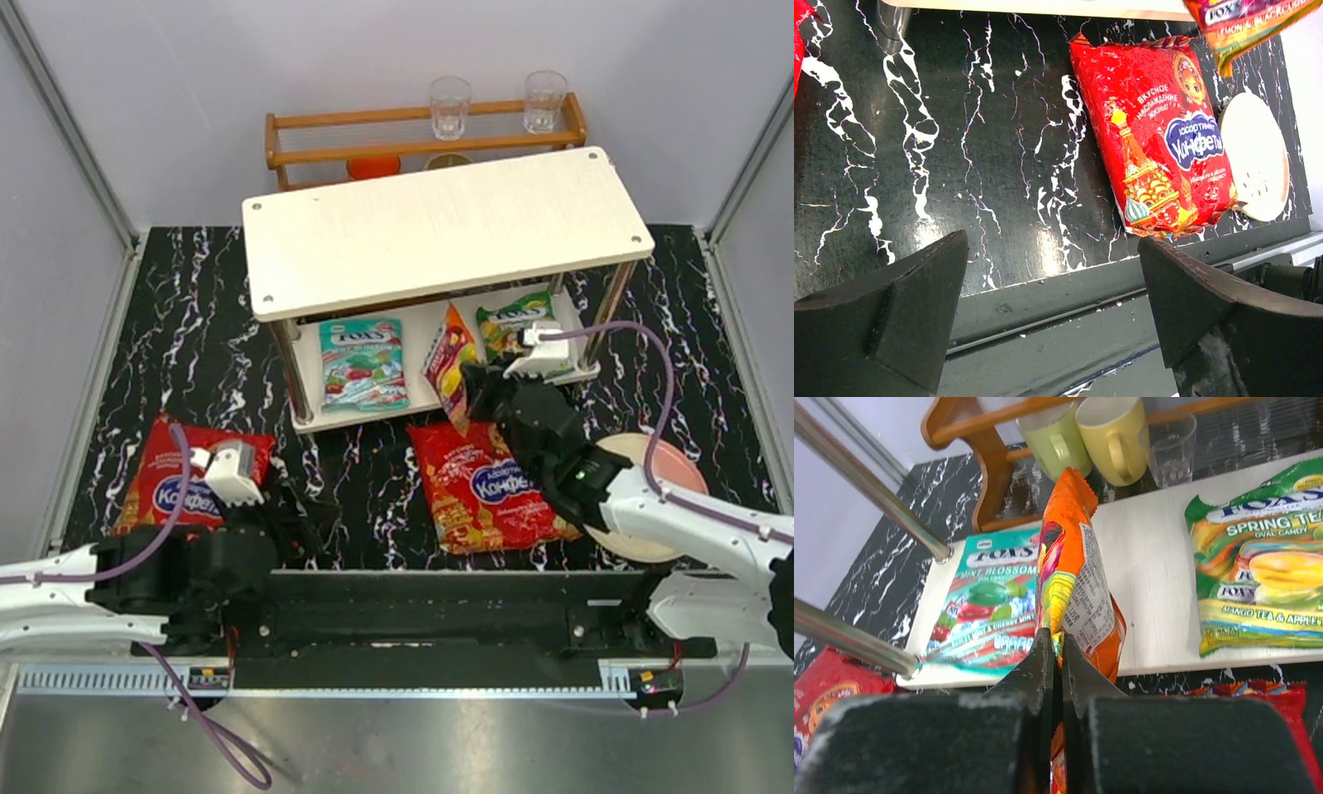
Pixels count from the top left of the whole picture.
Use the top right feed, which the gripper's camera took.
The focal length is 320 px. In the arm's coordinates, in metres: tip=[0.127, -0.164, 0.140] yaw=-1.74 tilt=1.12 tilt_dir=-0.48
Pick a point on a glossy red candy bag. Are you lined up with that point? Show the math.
Glossy red candy bag: at (1158, 140)
Spot straight below the gripper: (968, 247)
Offset right in the image ≈ 0.179 m
Offset up in the image ≈ 0.113 m
Image right, in the arm's axes = (cos(yaw), sin(yaw)) = (cos(-1.74), sin(-1.74)) = (-0.168, -0.986)
Image up, in the arm's axes = (-sin(yaw), cos(yaw)) = (0.986, -0.168)
Move = offset right × image right + offset up × image up = 0.179 × (-0.168, -0.986) + 0.113 × (0.986, -0.168) = (0.081, -0.195) m
Target = tip + move = (0.127, -0.164) + (0.081, -0.195) = (0.208, -0.359) m
Length of the move = √(0.081² + (-0.195)²) = 0.211 m
Lined up (within 0.02 m)? 0.211 ≥ 0.02, so no
